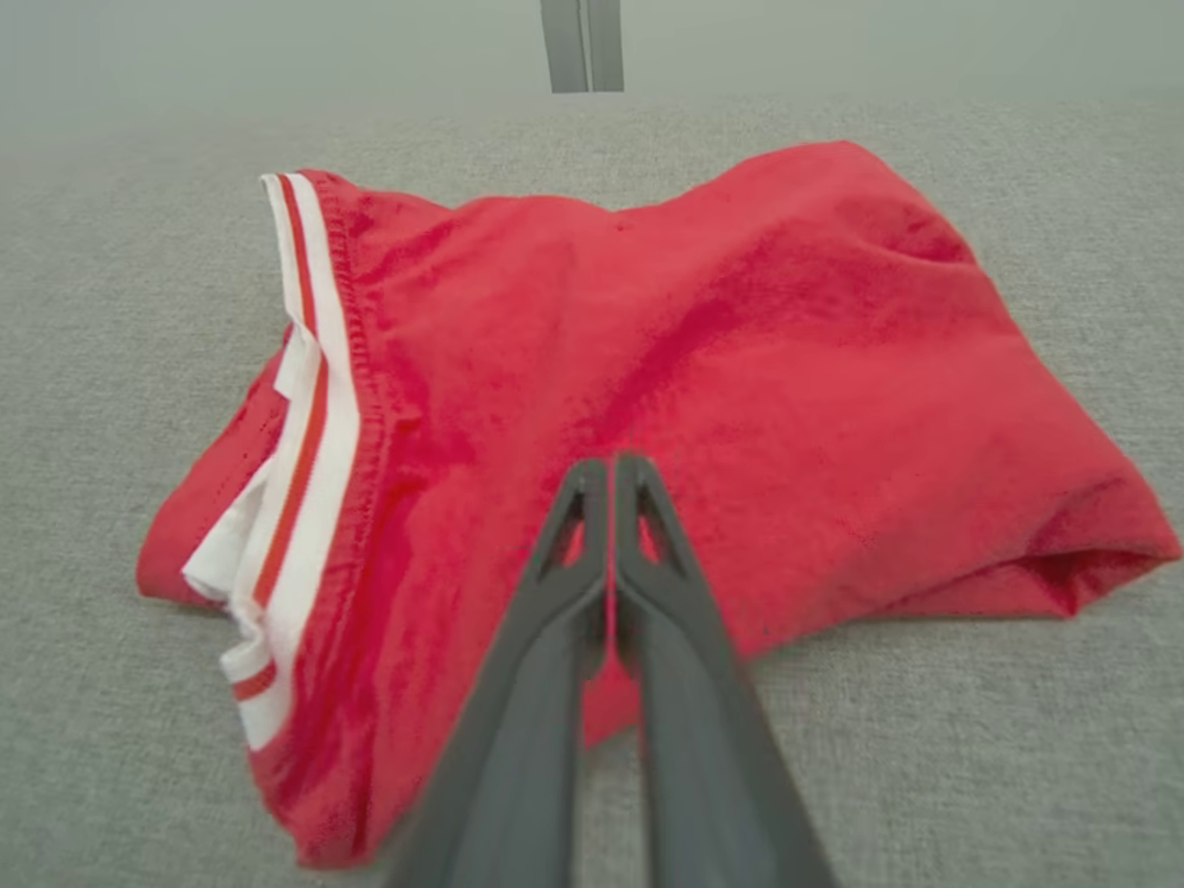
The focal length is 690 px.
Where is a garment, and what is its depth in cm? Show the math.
Location: (749, 330)
Endpoints: (138, 579), (991, 284)
Size in pixels = sqrt((991 - 138)^2 + (579 - 284)^2) = 903 px
Physical size ≈ 22.3 cm
Distance from the camera = focal length * physical size / size in pixels = 690 * 22.3 / 903 = 17.0 cm
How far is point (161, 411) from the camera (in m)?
0.219
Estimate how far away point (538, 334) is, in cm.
16.9
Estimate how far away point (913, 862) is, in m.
0.126
